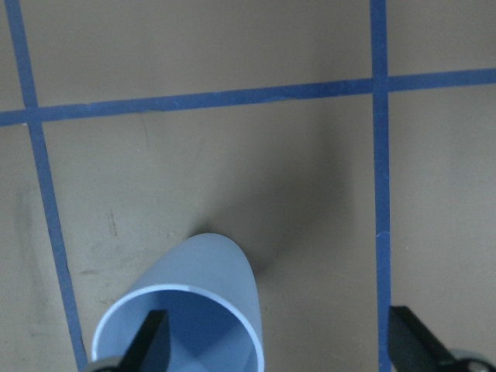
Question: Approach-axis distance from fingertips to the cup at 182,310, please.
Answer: 0.076 m.

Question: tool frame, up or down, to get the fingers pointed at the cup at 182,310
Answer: Down.

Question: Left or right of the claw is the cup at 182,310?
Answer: Left.

